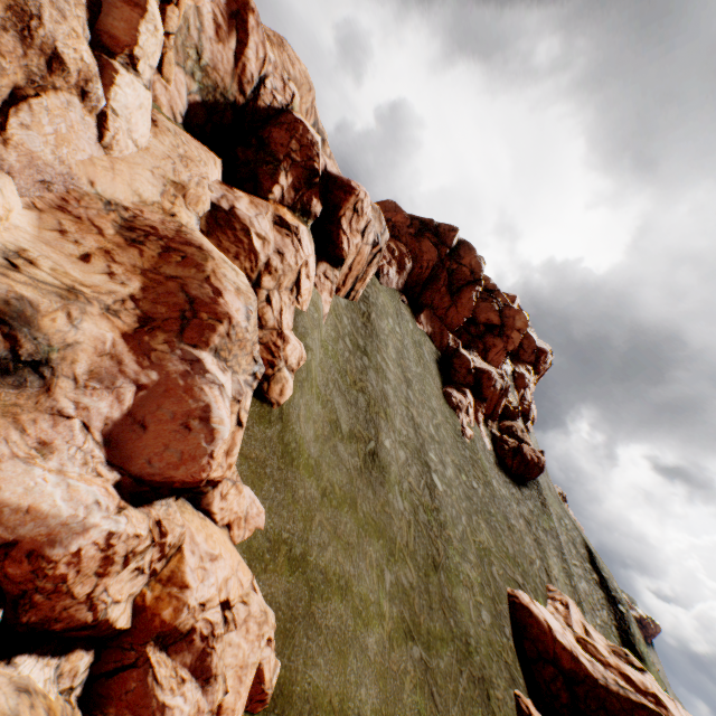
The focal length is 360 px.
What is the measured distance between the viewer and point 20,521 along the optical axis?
5.12 meters

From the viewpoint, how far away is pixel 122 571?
632 centimetres

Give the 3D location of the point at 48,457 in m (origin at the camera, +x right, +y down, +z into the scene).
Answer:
(-4.95, 1.58, 5.73)

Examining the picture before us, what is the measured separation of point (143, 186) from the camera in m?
10.1

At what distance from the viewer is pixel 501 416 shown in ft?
167

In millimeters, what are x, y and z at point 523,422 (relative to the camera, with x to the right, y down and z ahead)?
(28909, 11270, 62719)

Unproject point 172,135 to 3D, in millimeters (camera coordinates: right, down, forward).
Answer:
(-6182, -7415, 11953)

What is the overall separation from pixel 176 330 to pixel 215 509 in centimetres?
508

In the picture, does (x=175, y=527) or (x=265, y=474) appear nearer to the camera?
(x=175, y=527)

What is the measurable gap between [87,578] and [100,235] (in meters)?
6.85

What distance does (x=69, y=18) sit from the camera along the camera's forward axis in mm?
7469

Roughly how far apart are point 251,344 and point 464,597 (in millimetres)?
22015

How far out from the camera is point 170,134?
38.9 ft

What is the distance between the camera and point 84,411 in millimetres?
6297

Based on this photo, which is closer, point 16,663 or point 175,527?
point 16,663

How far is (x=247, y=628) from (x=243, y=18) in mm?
22940

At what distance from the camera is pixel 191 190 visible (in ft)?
37.7

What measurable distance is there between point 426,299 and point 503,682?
1348 inches

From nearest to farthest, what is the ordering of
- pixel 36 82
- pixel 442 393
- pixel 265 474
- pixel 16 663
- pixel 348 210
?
pixel 16 663
pixel 36 82
pixel 265 474
pixel 348 210
pixel 442 393

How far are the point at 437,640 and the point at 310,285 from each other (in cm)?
1934

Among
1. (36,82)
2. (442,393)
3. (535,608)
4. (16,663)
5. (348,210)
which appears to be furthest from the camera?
(442,393)

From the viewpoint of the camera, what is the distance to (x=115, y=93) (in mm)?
8758

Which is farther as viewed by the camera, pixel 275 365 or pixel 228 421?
pixel 275 365
